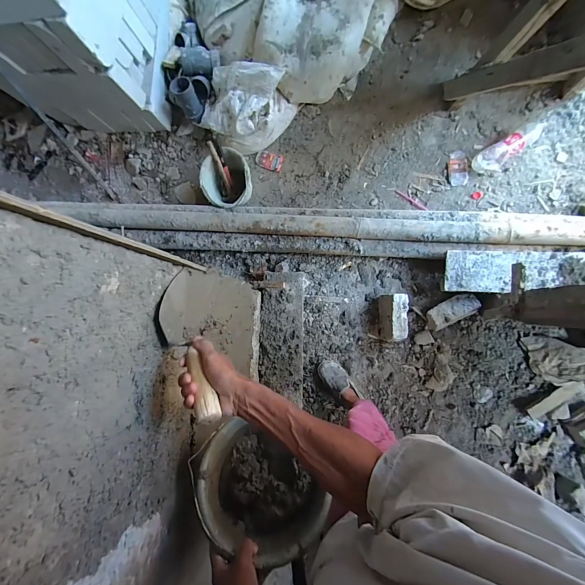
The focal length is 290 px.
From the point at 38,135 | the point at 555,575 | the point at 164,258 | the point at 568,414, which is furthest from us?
the point at 38,135

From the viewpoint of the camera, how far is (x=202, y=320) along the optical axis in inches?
24.91

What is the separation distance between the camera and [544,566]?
0.568ft

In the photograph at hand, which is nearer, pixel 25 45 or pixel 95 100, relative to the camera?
pixel 25 45

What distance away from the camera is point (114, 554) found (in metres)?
0.396

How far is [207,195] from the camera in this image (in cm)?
129.0

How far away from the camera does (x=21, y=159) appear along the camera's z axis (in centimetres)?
153.9

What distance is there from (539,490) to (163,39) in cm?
258.7

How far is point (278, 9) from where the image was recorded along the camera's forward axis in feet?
3.865

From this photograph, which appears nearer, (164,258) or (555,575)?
(555,575)

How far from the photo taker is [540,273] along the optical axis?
43.96 inches

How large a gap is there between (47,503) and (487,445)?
1.549m

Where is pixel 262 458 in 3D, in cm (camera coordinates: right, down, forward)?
(-6.5, 36.6, 63.6)

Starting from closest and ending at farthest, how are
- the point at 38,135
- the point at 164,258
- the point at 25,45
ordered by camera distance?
1. the point at 164,258
2. the point at 25,45
3. the point at 38,135

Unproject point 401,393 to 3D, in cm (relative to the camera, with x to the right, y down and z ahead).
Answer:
(49.3, 45.7, 130.6)

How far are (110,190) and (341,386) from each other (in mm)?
1531

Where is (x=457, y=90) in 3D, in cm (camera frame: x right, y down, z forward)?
(66.9, -81.6, 116.6)

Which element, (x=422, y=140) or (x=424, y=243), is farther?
(x=422, y=140)

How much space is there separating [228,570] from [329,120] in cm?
161.0

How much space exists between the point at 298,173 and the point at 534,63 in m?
0.894

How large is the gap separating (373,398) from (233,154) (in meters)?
1.280

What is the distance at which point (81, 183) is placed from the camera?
153.4 centimetres

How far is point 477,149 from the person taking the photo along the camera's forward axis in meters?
1.312
